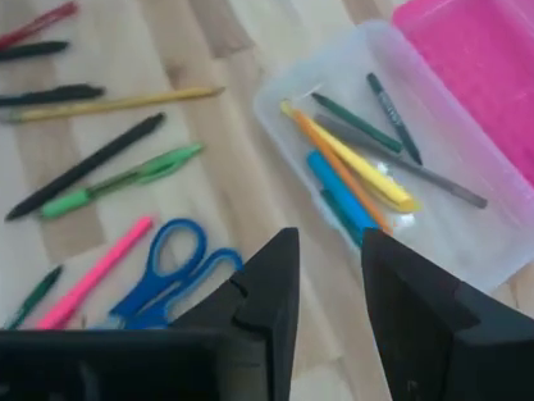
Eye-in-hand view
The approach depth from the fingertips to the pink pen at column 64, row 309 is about 14.9 cm.
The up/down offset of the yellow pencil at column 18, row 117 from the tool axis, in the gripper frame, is 2.2 cm down.
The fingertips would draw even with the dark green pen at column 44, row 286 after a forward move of 16.2 cm.
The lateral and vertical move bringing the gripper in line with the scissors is 12.0 cm to the left and 14.4 cm down.
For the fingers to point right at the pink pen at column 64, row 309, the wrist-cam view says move down.
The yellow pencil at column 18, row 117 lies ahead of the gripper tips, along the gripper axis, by 24.4 cm.
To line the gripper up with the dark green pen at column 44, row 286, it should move 19.5 cm to the left and 13.1 cm down.
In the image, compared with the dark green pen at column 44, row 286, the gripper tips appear higher.
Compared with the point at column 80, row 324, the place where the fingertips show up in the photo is higher.
